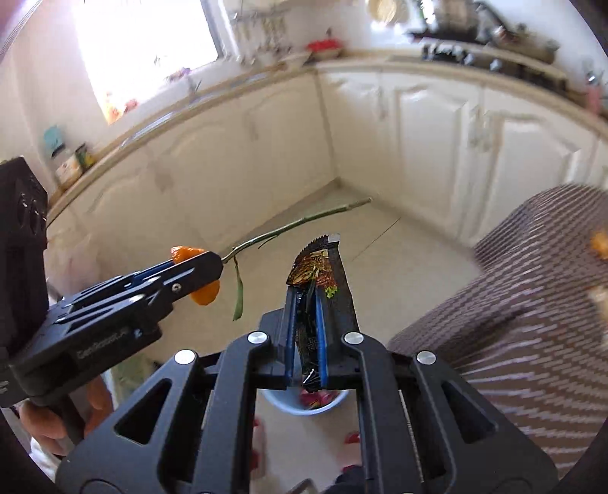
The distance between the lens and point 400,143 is 85 cm.
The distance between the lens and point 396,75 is 66 cm.
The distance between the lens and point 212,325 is 94 cm.
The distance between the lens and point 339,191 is 142 cm.
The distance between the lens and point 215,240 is 111 cm.
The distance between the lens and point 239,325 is 92 cm.
